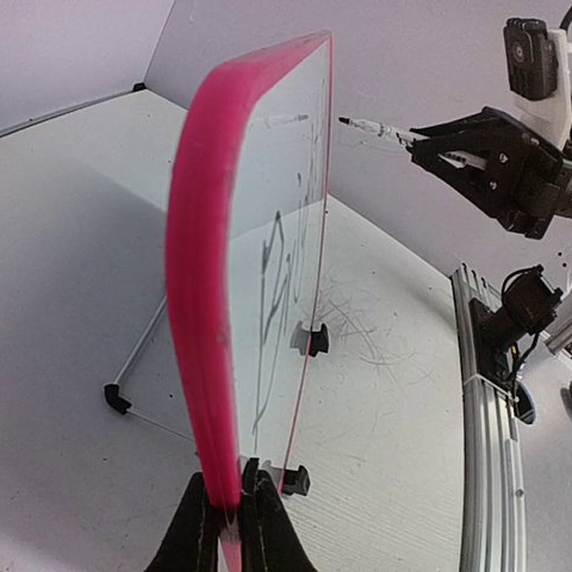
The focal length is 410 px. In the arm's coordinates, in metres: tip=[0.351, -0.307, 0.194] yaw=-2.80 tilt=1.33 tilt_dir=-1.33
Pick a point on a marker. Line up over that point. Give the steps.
Marker: pixel (404, 137)
Spot straight below the gripper: (123, 567)
Offset right in the image ≈ 0.097 m
Offset up in the image ≈ 0.205 m
Image right, in the arm's axes = (cos(yaw), sin(yaw)) = (cos(-2.80), sin(-2.80)) = (-0.942, -0.335)
Image up, in the arm's axes = (-sin(yaw), cos(yaw)) = (0.335, -0.942)
Move = offset right * image right + offset up * image up = 0.097 * (-0.942, -0.335) + 0.205 * (0.335, -0.942) = (-0.023, -0.226) m
Target = tip + move = (0.351, -0.307) + (-0.023, -0.226) = (0.328, -0.533) m
Distance to move = sqrt((-0.023)^2 + (-0.226)^2) = 0.227 m
Lined up before the move (within 0.02 m)? 0.227 >= 0.02, so no
